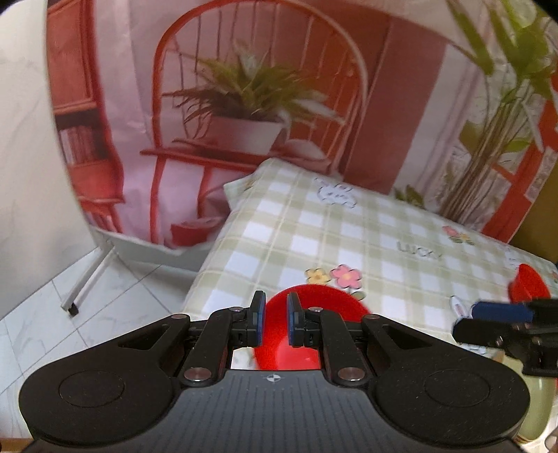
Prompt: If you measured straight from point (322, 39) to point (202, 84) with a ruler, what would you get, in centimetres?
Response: 22.9 centimetres

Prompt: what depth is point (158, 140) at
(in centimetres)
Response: 50.7 centimetres

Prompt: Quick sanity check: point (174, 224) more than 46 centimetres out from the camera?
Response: Yes

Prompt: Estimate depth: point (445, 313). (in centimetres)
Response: 28.4 centimetres

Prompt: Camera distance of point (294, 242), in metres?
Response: 0.347 metres

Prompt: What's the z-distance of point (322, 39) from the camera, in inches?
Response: 12.8 inches

